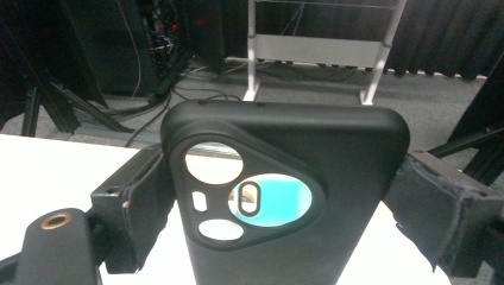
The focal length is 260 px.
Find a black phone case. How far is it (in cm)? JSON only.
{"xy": [336, 146], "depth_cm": 7.7}
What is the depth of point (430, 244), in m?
0.073
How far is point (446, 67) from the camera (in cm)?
188.0
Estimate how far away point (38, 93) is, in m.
1.277
